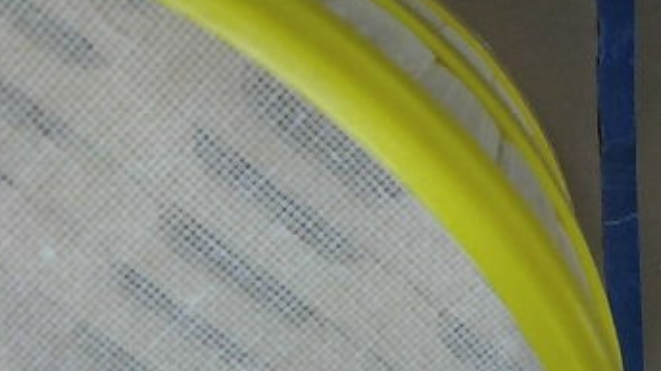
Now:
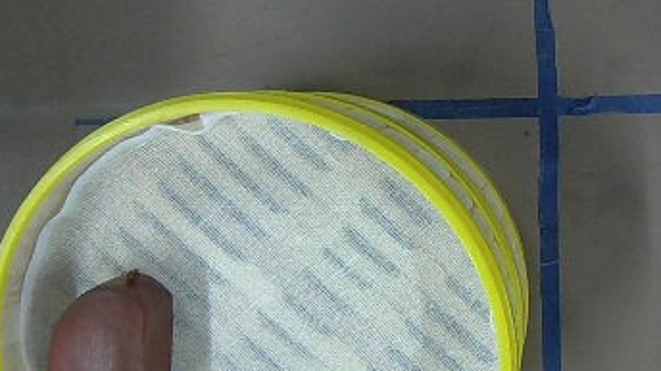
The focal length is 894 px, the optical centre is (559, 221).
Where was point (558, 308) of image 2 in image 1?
[638, 300]
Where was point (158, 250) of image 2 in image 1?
out of view
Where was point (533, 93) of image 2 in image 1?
out of view
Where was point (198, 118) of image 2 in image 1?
out of view
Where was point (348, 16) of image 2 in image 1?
out of view
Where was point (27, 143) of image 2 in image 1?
out of view
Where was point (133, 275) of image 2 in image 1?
out of view
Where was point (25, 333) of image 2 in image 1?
out of view
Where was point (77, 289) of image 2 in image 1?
out of view
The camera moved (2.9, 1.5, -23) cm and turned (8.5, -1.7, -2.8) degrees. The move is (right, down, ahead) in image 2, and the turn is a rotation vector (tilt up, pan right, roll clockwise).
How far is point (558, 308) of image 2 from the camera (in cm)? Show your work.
In image 1: (638, 300)
Lens distortion: small
Corrected for the turn = (638, 300) rotated by (-8.5, 1.7, 2.8) degrees = (660, 441)
Parallax in y = 441 - 308 = 133 px
Pixels from centre = 441 - 221 = 220 px
Depth = (focal length × move down - pixels from centre × move ahead) / parallax = (894 × 1.5 - 220 × (-23)) / 133 = (1341 - (-5060)) / 133 = 6401 / 133 = 48.1 cm
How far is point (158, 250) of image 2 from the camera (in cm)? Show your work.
In image 1: out of view, so can't triangulate
Depth ≈ 39.3 cm
